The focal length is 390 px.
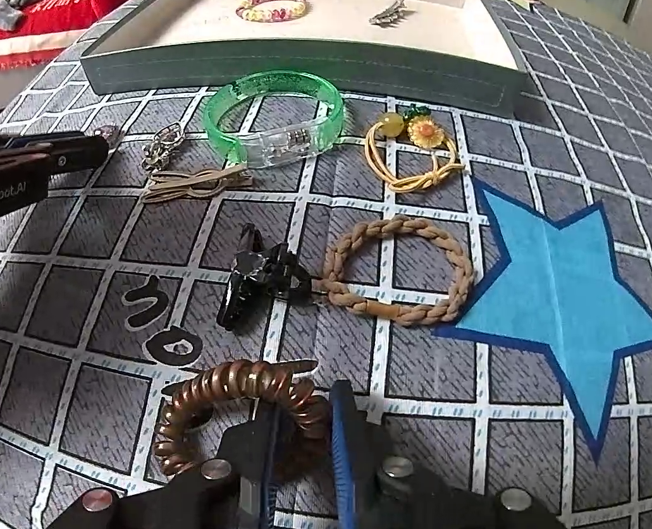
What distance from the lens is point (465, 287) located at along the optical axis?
0.466 feet

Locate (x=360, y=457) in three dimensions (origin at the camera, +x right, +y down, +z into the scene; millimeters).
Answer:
(8, 43, 80)

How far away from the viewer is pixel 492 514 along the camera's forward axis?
0.210ft

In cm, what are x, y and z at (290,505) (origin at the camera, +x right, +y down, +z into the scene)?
(-1.0, 7.7, 10.7)

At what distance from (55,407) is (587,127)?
0.348 m

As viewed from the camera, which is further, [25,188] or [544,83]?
[544,83]

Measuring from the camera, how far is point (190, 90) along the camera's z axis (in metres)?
0.225

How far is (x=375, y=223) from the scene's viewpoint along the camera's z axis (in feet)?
0.526

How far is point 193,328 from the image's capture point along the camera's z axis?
139mm

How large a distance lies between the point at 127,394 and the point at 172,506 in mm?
78

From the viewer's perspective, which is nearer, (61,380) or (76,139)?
(61,380)

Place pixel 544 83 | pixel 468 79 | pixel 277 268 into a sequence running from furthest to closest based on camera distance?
1. pixel 544 83
2. pixel 468 79
3. pixel 277 268

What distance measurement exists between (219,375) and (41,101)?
0.999 ft

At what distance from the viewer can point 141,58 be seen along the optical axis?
0.674ft

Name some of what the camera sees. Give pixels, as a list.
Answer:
- braided tan band (398, 270)
- yellow flower hair tie (417, 147)
- brown spiral hair tie (218, 403)

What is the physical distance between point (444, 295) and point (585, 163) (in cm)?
14.7

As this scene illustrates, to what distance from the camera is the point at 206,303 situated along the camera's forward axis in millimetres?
145

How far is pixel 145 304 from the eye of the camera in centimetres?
14.4
